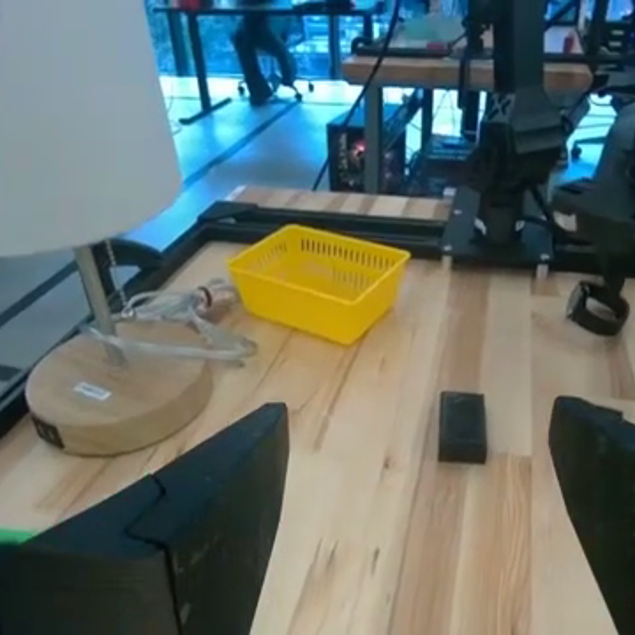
Tell me the horizontal and vertical moves to align the end effector with the lamp shade at (39, 161).
(1) left 19.7 centimetres; up 3.2 centimetres
(2) right 19.7 centimetres; up 3.2 centimetres
(3) left 19.7 centimetres; down 3.2 centimetres
(4) right 19.7 centimetres; down 3.2 centimetres
=> 1
If we only count the gripper's forward direction, how far is the lamp shade at (39, 161) from the fingertips?
(1) 90.7 centimetres
(2) 22.9 centimetres
(3) 45.6 centimetres
(4) 11.5 centimetres
=> 2
